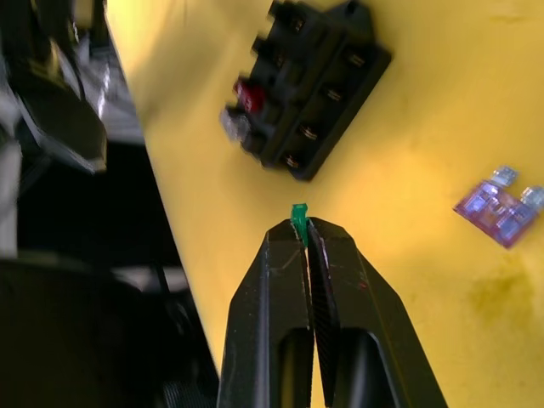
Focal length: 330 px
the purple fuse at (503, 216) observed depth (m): 0.097
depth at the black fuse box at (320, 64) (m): 0.128
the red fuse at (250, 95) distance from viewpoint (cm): 14.0
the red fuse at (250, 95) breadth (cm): 1.1
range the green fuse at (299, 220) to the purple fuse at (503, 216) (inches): 2.4
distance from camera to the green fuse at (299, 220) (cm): 9.6
